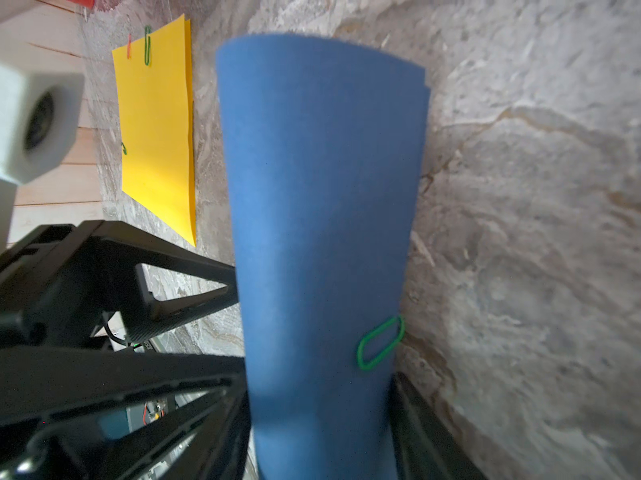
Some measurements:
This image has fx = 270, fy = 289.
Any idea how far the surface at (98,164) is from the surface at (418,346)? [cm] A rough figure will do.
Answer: Straight line: 61 cm.
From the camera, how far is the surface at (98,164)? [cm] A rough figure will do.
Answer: Around 49 cm.
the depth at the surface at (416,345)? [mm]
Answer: The depth is 93 mm.
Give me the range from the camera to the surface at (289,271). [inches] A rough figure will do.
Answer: That's 3 in.
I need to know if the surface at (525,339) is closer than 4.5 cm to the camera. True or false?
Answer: false
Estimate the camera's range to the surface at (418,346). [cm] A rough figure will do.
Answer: I'd estimate 9 cm.
